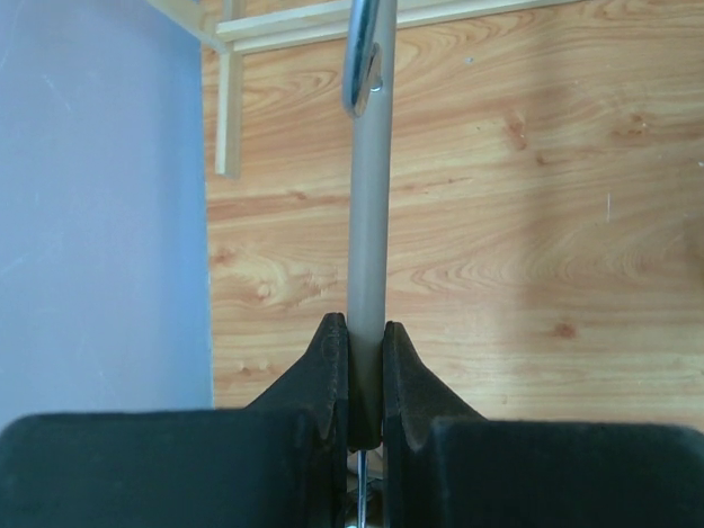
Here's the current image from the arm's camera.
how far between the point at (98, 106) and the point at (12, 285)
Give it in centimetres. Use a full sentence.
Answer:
A string stretched from the point at (98, 106) to the point at (12, 285) would measure 17.9 centimetres.
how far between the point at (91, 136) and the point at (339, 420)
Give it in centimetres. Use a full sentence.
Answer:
A string stretched from the point at (91, 136) to the point at (339, 420) would measure 45.4 centimetres.
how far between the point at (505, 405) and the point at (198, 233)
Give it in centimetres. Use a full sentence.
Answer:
A string stretched from the point at (505, 405) to the point at (198, 233) would measure 36.4 centimetres.
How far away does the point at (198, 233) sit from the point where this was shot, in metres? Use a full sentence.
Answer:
The point at (198, 233) is at a depth of 0.544 metres.
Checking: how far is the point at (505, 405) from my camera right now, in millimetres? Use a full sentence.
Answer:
The distance from the camera to the point at (505, 405) is 397 millimetres.
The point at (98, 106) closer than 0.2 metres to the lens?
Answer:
no
